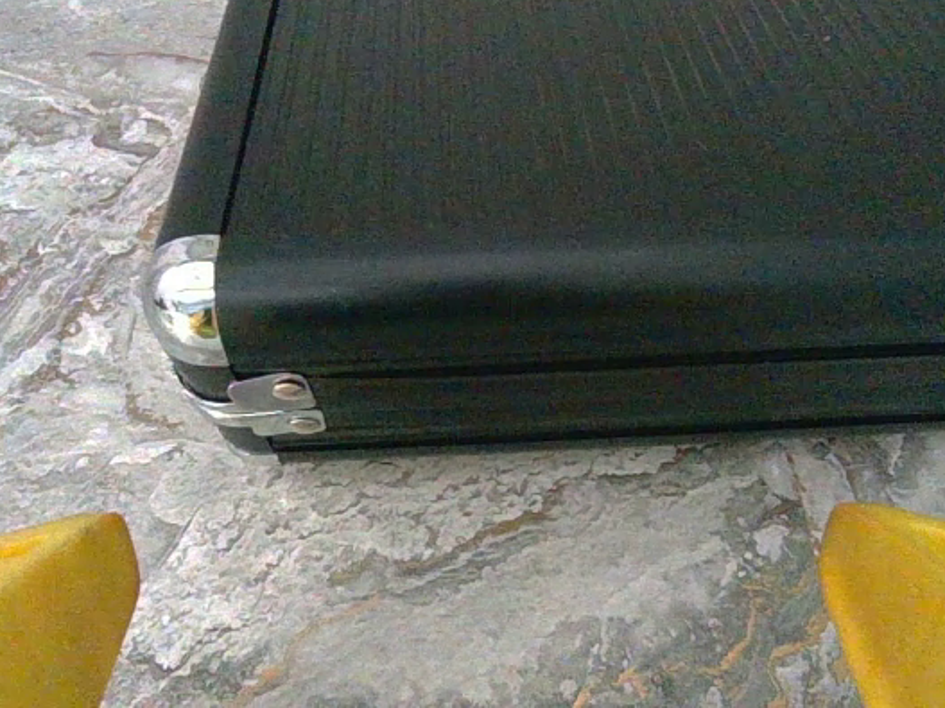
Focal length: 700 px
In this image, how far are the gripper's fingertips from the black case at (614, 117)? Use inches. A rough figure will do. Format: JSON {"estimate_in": 3}
